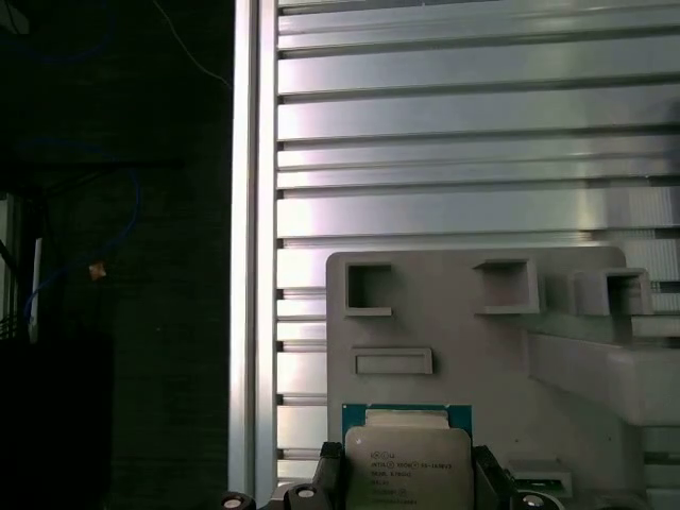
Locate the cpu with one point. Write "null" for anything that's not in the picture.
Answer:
(407, 465)
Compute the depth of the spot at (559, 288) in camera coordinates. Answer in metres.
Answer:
0.31 meters
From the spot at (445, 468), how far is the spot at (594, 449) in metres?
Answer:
0.23 meters
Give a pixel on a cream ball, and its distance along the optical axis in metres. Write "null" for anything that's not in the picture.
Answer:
null
